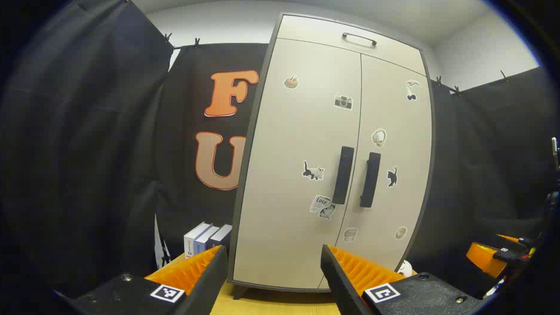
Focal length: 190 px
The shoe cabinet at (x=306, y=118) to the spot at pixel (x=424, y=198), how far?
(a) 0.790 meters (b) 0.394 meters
(b) 0.394 meters
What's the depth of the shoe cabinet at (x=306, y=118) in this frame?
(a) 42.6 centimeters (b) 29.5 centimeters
(a) 42.6 centimeters
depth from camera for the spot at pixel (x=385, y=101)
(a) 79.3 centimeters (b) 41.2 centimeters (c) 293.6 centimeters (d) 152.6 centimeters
(b) 41.2 centimeters
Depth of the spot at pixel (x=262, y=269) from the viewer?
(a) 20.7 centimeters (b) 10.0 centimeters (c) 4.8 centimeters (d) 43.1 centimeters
(d) 43.1 centimeters
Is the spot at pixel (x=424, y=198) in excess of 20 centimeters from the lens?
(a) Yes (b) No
(a) Yes
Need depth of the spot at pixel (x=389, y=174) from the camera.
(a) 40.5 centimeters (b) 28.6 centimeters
(a) 40.5 centimeters
